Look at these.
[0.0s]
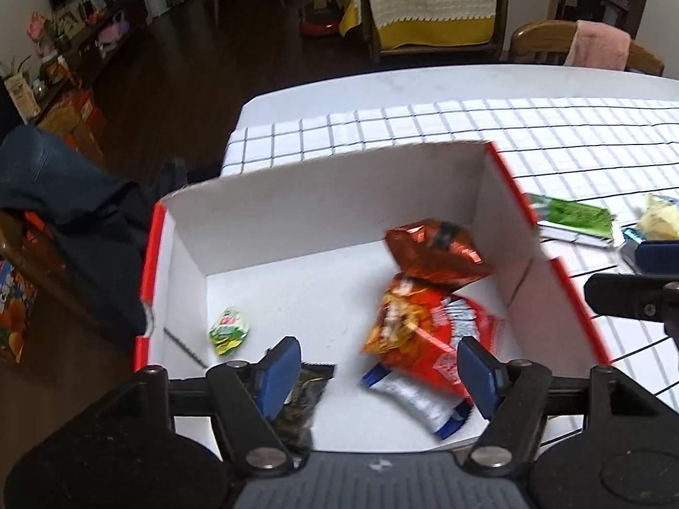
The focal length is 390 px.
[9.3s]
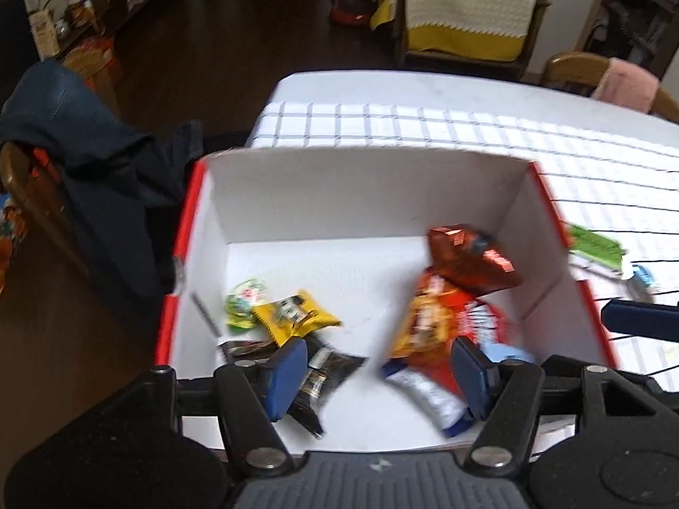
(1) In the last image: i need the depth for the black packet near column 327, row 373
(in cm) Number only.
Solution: 26.1
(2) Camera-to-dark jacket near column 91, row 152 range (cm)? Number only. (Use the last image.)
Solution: 53.0
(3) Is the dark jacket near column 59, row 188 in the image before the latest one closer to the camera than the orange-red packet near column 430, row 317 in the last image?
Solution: Nope
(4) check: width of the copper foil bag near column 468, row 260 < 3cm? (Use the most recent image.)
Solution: Nope
